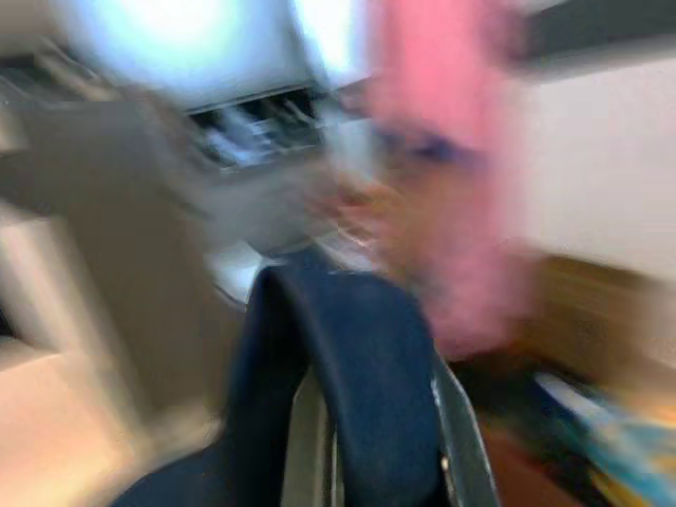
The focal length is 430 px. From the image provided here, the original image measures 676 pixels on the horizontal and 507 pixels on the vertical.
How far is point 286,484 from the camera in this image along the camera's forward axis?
64mm

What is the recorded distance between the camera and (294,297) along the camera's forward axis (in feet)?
0.270

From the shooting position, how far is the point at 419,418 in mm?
71

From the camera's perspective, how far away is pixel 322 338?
74 millimetres

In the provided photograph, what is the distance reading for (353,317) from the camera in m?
0.079

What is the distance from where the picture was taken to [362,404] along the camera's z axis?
0.068 m

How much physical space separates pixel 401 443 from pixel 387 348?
0.053 feet

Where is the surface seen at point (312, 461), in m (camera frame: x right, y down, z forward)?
(-0.005, 0.032, 0.065)

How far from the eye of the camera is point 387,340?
78mm

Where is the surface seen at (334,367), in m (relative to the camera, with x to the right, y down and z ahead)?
(-0.002, 0.019, 0.070)

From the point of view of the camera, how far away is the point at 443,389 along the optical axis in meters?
0.078

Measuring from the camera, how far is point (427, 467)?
0.221 feet

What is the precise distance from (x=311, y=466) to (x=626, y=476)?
1.920 ft

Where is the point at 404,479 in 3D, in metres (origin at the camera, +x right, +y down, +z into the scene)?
(0.009, 0.035, 0.065)
